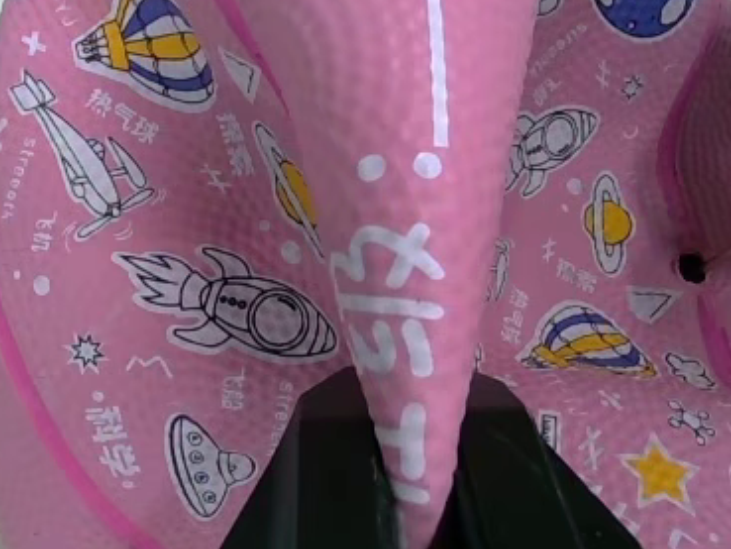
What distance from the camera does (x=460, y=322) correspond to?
0.07 metres

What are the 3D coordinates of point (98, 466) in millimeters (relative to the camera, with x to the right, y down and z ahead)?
(-38, 27, 108)

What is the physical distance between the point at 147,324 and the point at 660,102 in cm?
9.7

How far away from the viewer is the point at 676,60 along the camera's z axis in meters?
0.14

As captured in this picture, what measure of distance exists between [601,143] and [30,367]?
103mm

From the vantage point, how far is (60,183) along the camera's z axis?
4.67 inches

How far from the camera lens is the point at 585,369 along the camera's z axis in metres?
0.12

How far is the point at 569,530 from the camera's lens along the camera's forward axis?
6.2cm

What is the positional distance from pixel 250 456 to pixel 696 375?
7.4 centimetres

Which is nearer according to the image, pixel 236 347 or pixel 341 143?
pixel 341 143

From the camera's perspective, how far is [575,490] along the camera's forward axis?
65 mm

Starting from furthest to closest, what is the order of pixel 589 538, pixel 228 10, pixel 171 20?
pixel 171 20 > pixel 228 10 > pixel 589 538

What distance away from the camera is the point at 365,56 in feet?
0.21

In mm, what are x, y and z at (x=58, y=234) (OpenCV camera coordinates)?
(-47, -6, 117)

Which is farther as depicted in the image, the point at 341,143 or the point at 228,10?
the point at 228,10

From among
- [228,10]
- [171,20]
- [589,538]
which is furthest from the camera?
[171,20]

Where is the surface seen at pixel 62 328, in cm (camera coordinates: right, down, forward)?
(-4.5, 0.8, 11.3)

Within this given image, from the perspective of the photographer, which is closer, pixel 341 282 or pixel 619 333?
pixel 341 282

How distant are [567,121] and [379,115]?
8.4cm

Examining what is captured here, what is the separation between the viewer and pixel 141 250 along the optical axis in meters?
0.12

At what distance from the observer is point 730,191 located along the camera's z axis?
0.14 meters

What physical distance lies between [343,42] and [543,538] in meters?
0.04
